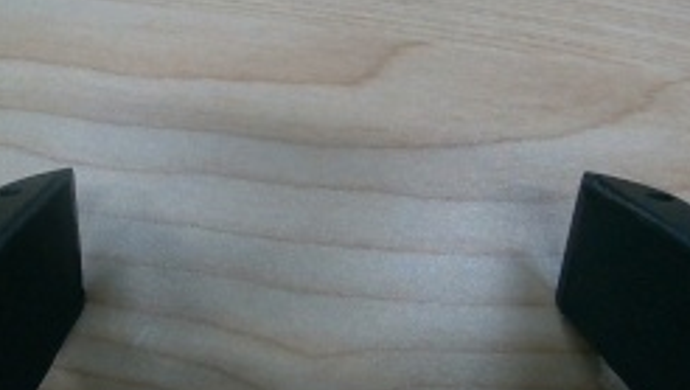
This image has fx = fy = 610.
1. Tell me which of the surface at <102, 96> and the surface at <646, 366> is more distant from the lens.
the surface at <102, 96>
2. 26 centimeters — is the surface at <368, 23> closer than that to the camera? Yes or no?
yes
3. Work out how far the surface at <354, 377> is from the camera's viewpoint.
9.8 centimeters
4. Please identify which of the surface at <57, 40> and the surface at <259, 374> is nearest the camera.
the surface at <259, 374>
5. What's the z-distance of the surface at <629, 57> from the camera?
13.4 centimeters
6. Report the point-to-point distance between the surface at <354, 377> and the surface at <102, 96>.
7.1 centimeters
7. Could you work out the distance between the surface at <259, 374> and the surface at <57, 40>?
8.0 centimeters
